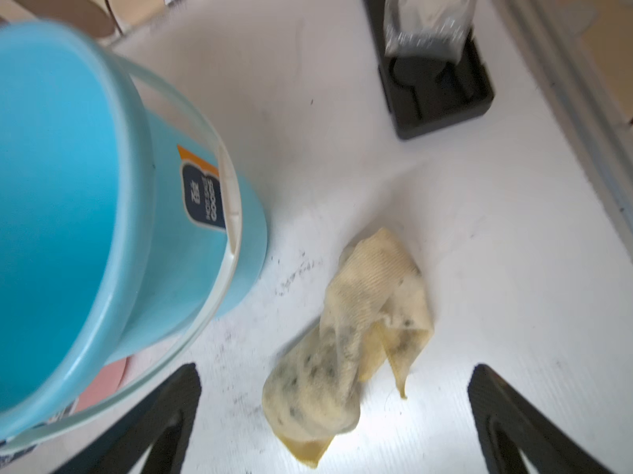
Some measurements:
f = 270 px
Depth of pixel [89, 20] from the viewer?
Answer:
40.2 centimetres.
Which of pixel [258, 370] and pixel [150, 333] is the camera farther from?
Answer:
Pixel [258, 370].
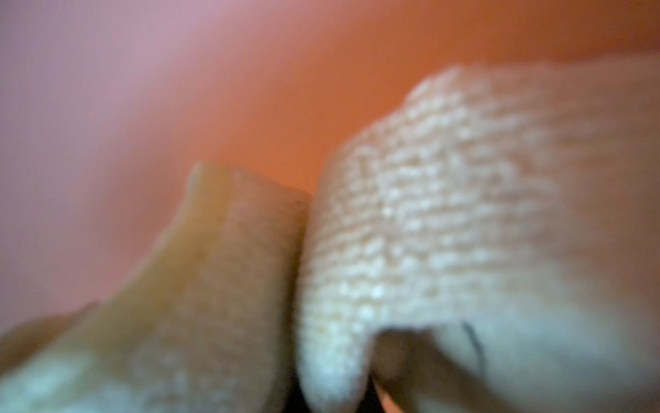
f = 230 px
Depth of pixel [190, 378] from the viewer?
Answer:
5.6 centimetres.
